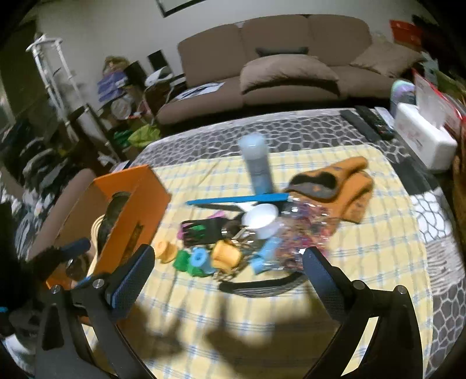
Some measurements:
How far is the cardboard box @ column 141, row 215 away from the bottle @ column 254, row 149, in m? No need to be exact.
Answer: 0.21 m
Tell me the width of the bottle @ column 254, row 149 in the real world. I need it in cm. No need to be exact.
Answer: 3 cm
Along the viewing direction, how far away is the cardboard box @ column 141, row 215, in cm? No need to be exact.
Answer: 28 cm
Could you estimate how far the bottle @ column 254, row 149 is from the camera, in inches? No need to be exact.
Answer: 8 in
